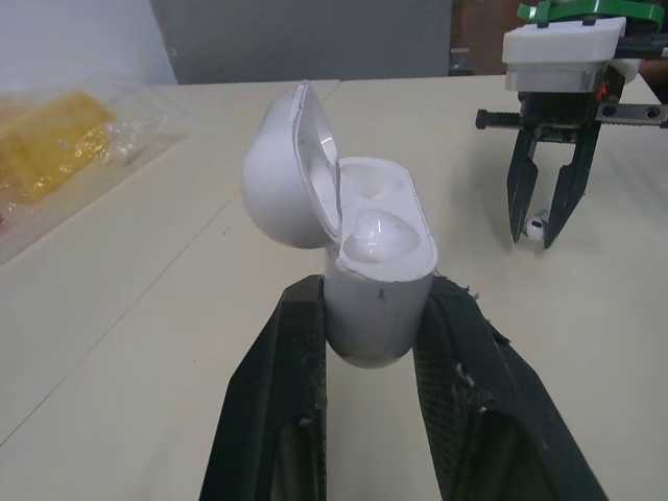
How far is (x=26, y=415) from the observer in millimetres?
221

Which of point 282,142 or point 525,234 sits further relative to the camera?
point 525,234

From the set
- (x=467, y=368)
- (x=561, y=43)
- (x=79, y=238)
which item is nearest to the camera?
(x=467, y=368)

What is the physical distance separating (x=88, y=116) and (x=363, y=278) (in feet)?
1.642

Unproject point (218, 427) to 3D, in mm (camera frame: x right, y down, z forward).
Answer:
(-17, 26, 60)

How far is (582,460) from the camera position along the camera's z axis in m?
0.055

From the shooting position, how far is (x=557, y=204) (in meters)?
0.247

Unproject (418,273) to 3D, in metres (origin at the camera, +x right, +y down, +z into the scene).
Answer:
(0.015, 0.004, 0.073)

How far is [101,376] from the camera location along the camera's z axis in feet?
0.775

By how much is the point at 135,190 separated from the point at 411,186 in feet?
1.307

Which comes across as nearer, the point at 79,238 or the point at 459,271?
the point at 459,271

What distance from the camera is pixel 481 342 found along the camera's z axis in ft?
0.219

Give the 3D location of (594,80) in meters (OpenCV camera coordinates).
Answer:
(0.119, -0.078, 0.185)

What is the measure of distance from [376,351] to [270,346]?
24mm

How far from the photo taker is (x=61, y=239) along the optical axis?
14.36 inches

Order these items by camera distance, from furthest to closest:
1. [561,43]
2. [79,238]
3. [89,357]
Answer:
[79,238]
[89,357]
[561,43]

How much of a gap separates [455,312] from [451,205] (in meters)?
0.257

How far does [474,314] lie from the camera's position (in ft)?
0.239

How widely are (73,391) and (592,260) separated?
1.051 ft

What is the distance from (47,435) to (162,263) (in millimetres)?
137

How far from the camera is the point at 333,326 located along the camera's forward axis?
0.082 m

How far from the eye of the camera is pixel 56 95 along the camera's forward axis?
0.455 meters

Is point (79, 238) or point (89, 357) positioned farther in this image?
point (79, 238)
